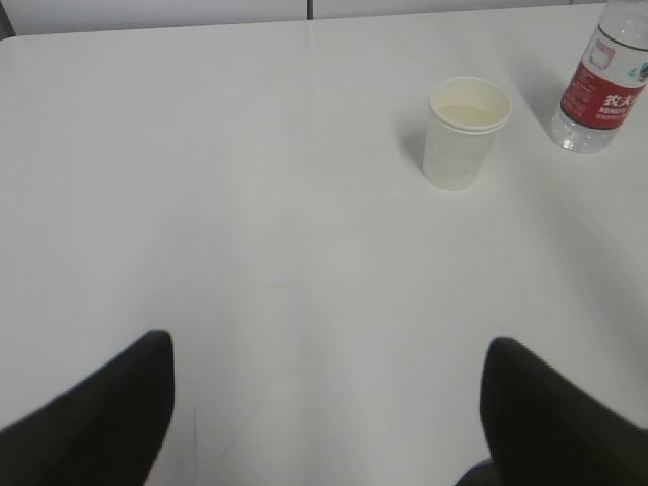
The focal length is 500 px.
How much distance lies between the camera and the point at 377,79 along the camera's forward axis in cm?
59.1

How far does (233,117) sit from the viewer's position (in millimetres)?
535

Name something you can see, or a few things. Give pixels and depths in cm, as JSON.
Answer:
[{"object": "bottle", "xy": [604, 86], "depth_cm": 45.2}, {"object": "paper cup", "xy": [465, 132], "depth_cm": 40.9}]

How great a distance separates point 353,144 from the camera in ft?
1.680

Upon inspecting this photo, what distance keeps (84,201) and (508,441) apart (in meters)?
0.434

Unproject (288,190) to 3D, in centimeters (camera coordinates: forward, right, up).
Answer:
(46.7, -3.4, 3.3)

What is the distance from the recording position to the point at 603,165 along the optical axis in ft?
1.636

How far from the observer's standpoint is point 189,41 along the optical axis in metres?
0.634

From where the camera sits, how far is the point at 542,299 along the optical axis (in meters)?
0.394

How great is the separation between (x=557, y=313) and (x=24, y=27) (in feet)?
2.368

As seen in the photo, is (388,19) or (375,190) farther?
(388,19)

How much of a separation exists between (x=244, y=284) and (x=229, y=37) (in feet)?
1.255

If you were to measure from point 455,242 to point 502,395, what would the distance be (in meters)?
0.330

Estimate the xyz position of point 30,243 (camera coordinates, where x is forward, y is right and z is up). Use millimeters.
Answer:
(419, -244, -14)

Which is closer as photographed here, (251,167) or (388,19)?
(251,167)

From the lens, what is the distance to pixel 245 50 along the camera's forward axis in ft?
2.051

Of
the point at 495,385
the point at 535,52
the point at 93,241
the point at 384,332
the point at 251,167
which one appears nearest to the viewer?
the point at 495,385

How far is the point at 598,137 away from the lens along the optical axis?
1.587 ft
